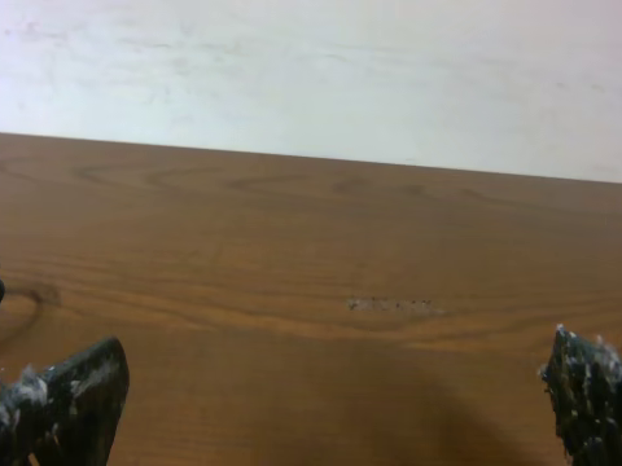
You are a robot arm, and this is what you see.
When the spot at (x=97, y=214) and the spot at (x=500, y=275) are compared by camera distance, the farther is the spot at (x=97, y=214).
The estimated depth of the spot at (x=259, y=114) from the camera is 56.1 centimetres.
The estimated depth of the spot at (x=176, y=153) from the camera is 59.0 centimetres.
The spot at (x=408, y=161) is at a depth of 58.2 centimetres.
Of the spot at (x=165, y=365) and the spot at (x=345, y=140), the shallower in depth is the spot at (x=165, y=365).
